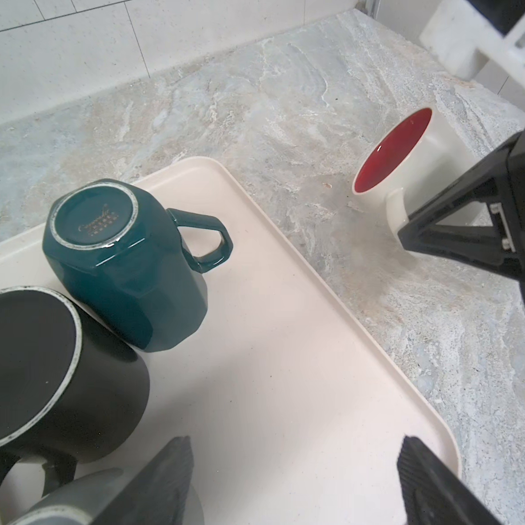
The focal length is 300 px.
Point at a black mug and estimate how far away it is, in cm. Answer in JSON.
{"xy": [22, 383], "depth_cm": 14.1}
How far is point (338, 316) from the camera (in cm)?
26.8
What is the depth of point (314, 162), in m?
0.364
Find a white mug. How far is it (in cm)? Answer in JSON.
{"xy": [420, 158], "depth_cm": 20.9}
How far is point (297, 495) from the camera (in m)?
0.204
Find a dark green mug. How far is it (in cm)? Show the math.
Position in the image: (123, 263)
Edges: (104, 320), (154, 197)
Size in pixels = √((154 − 104)² + (320 − 197)²) = 133 px
Actual size ≈ 7.9 cm
Depth = focal length × actual size ÷ size in pixels = 300 × 7.9 ÷ 133 = 17.8 cm
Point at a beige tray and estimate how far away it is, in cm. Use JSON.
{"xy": [295, 406], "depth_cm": 23.0}
